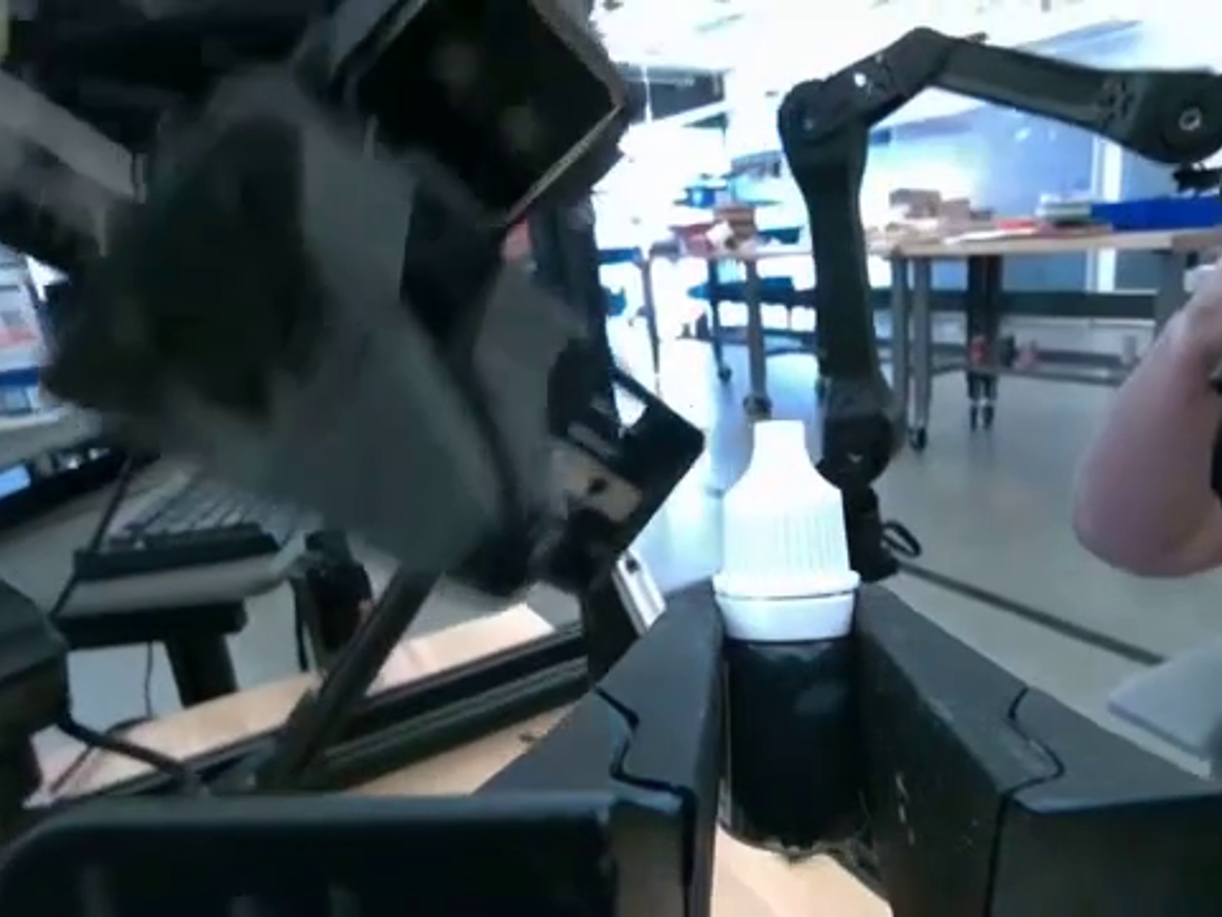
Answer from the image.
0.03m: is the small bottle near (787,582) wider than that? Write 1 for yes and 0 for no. 0
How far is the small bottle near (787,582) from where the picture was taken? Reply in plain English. The camera sees the small bottle near (787,582) at a depth of 9.2cm.
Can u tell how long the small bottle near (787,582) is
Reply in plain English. The longest side of the small bottle near (787,582) is approximately 5.0cm.
